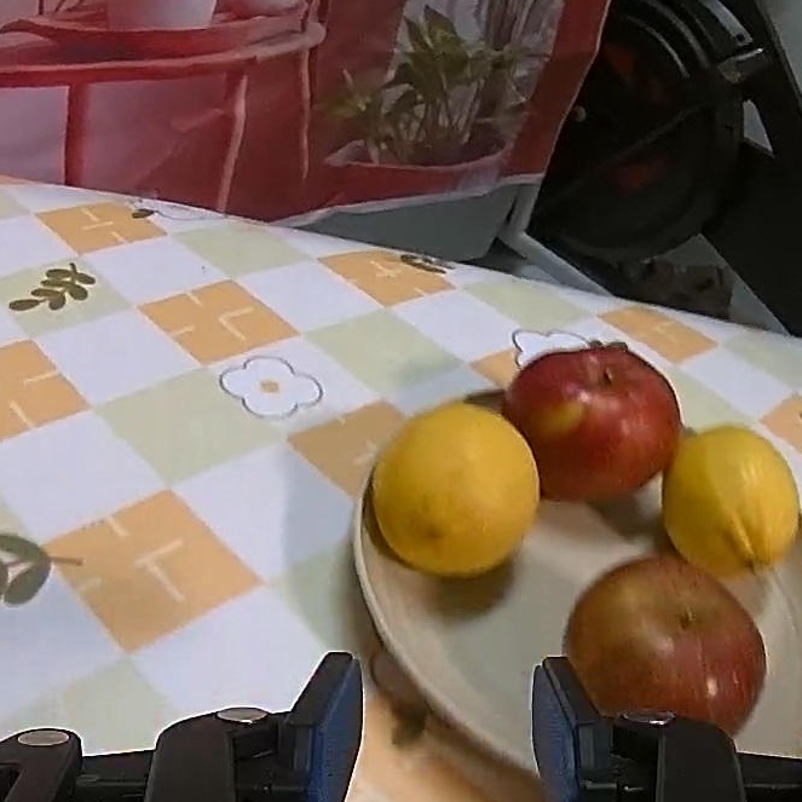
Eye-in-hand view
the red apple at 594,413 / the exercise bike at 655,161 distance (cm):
113.8
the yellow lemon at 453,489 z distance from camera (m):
0.291
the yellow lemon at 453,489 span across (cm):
5.8
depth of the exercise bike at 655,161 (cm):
133.7
